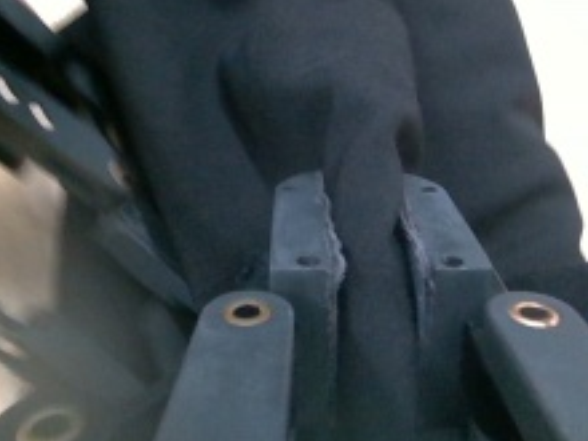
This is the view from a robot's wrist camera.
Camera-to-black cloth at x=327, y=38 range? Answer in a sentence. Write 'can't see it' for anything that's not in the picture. It's about 14.3 cm away.
